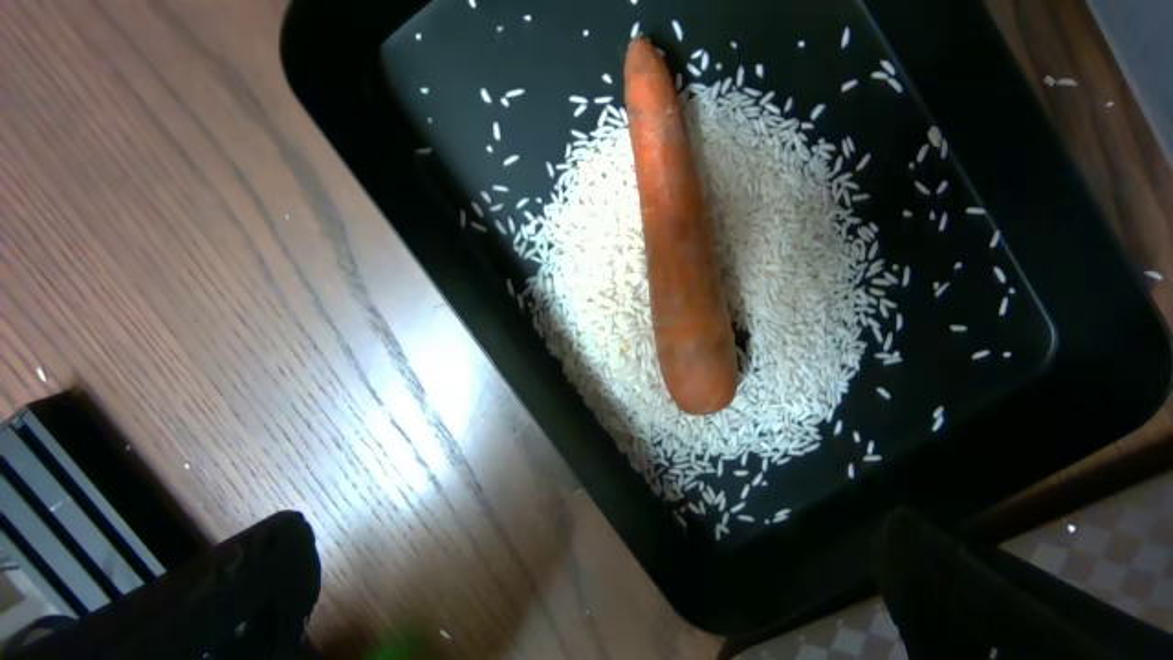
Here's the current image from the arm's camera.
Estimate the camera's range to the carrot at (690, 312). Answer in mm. 207 mm
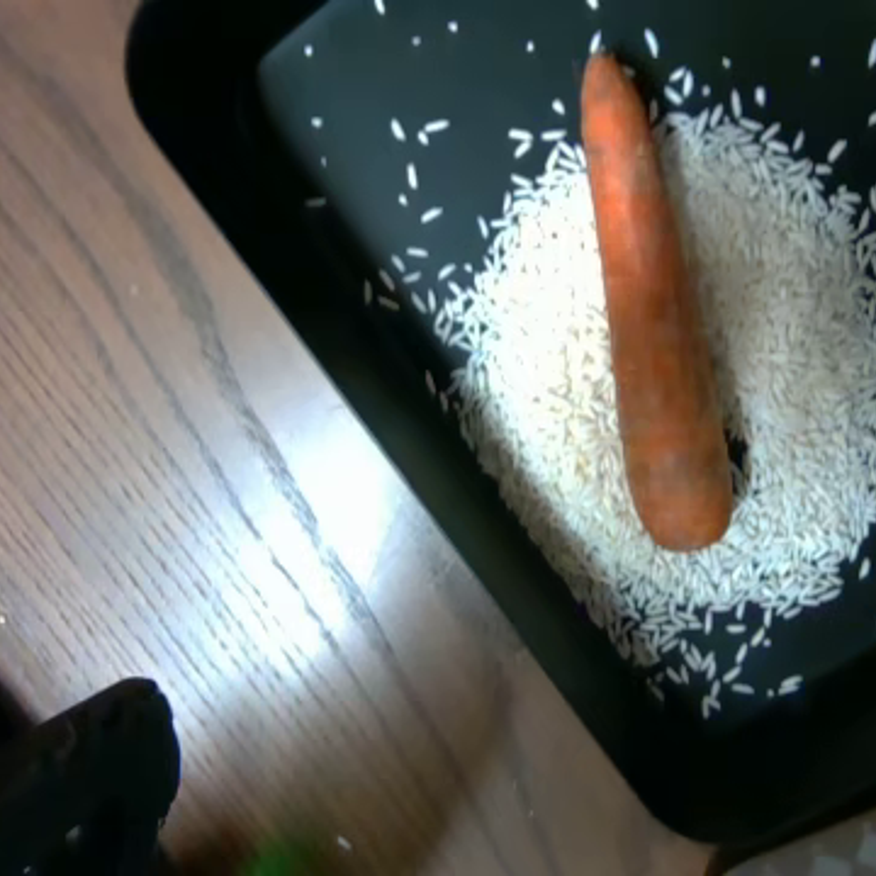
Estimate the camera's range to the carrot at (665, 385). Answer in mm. 210 mm
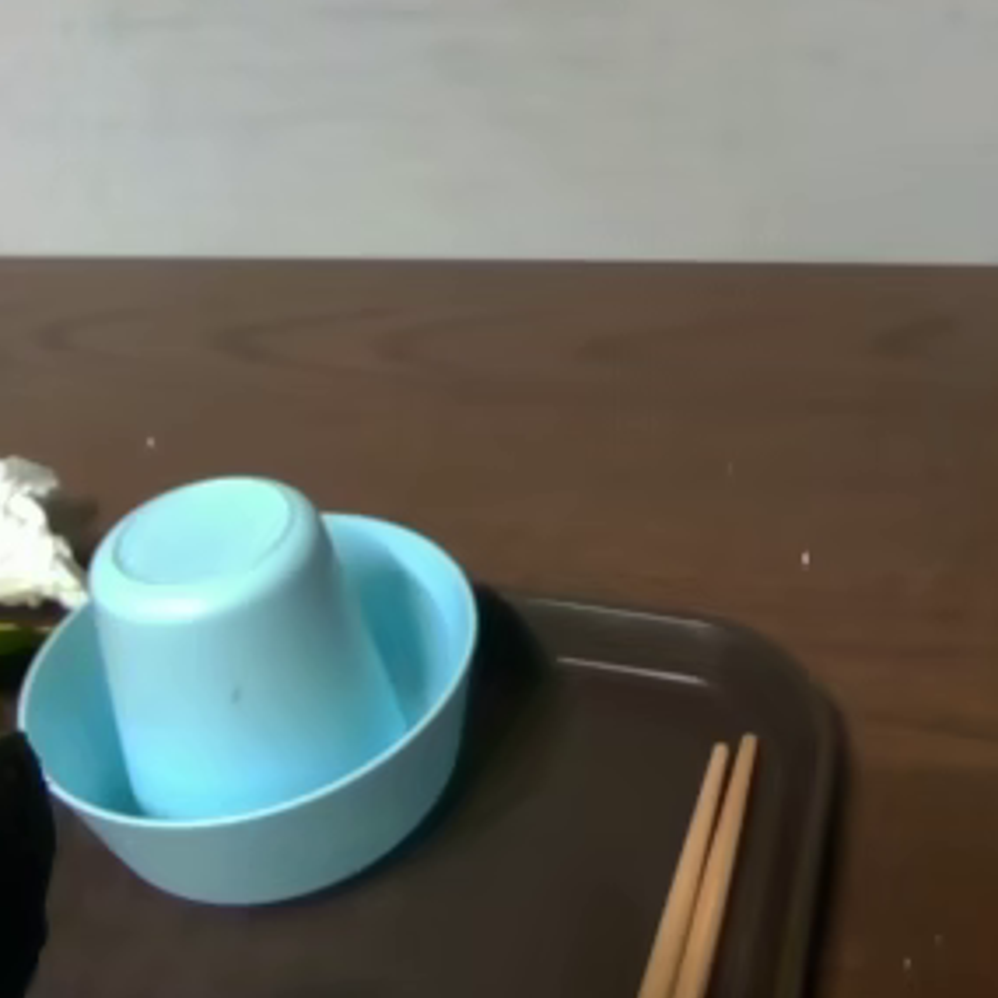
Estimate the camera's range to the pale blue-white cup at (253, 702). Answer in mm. 266 mm
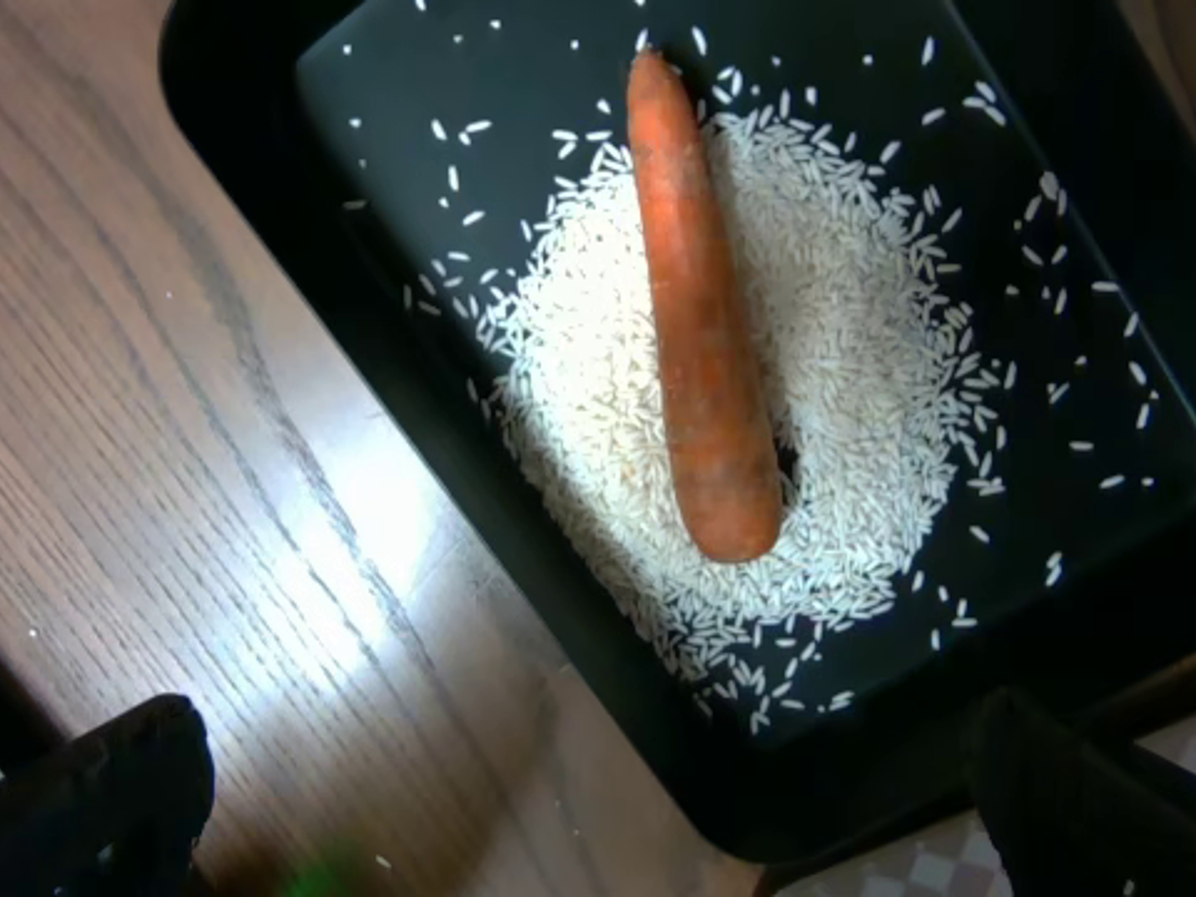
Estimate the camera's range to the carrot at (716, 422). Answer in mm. 209 mm
